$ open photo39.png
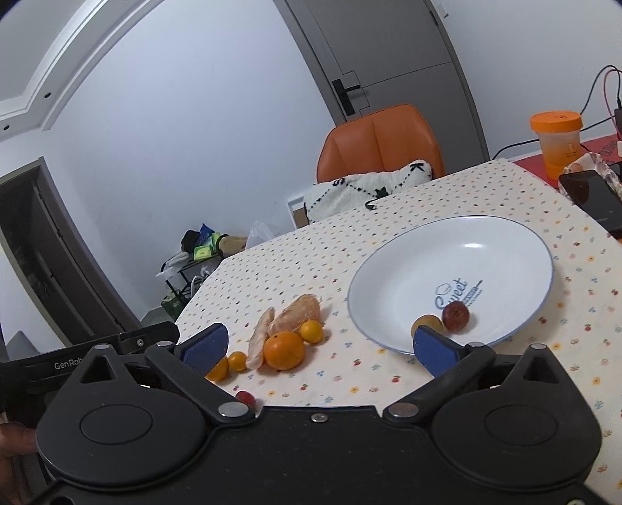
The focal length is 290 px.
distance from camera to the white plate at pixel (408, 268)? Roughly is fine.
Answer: 1 ft
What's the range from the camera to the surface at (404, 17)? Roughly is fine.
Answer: 4 ft
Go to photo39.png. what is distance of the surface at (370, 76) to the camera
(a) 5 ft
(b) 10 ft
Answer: a
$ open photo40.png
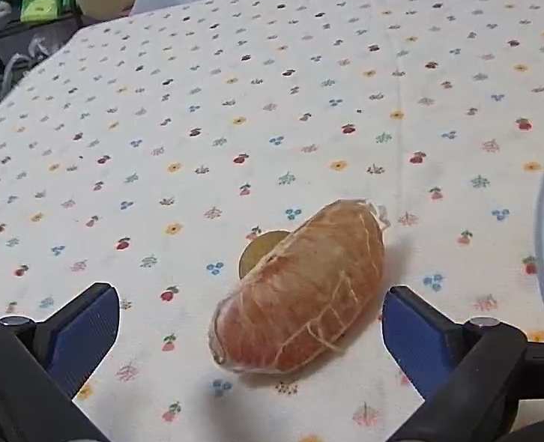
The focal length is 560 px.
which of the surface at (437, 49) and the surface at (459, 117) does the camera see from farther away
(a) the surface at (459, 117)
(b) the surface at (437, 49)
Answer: b
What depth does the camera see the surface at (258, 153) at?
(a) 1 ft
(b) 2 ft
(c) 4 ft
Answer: a
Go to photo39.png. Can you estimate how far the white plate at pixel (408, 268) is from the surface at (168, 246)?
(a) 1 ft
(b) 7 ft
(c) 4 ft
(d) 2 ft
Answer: b
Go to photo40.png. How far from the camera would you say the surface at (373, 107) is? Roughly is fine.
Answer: 1 ft
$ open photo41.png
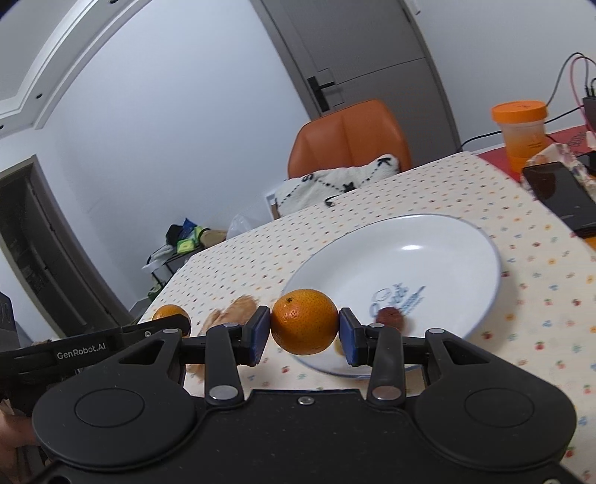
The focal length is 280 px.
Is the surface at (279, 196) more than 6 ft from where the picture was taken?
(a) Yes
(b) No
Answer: b
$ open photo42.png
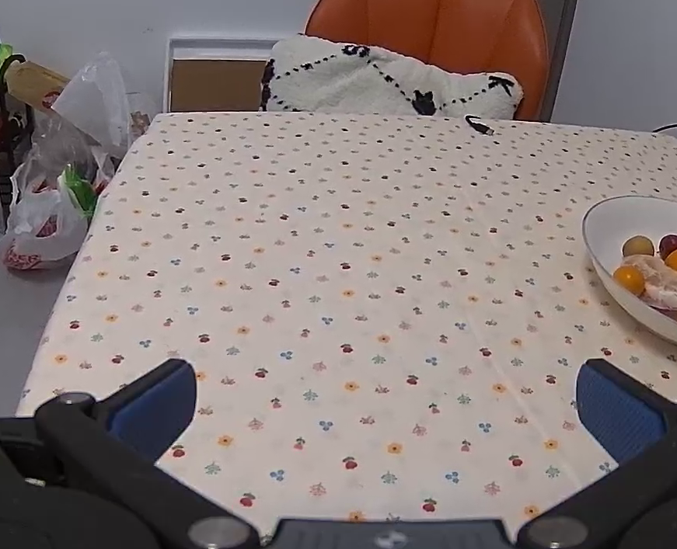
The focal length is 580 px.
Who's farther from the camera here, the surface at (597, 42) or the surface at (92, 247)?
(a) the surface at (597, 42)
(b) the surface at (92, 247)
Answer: a
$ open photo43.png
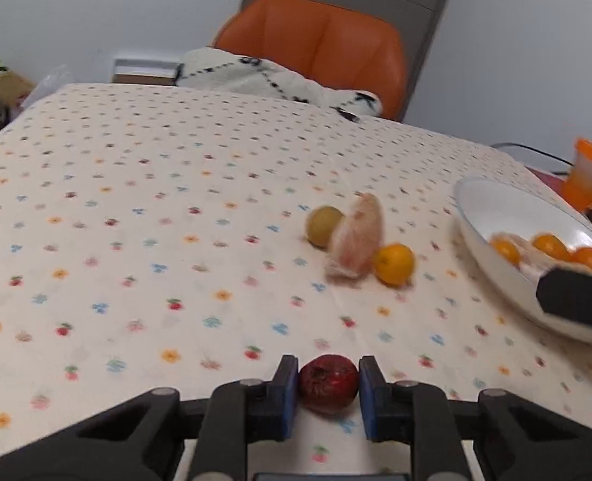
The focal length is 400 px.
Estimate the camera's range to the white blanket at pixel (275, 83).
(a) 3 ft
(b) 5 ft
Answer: a
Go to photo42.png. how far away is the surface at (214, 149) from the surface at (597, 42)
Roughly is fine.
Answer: 5 ft
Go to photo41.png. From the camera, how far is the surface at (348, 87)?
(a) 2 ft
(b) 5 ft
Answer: b
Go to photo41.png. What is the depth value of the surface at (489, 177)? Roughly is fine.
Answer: 1 ft
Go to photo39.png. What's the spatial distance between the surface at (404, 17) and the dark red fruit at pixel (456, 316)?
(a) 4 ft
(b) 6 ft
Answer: b
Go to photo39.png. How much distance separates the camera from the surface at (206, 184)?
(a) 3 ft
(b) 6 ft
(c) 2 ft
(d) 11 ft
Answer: b
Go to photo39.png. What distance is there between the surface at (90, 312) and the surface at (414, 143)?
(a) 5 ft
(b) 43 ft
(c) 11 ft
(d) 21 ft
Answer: c
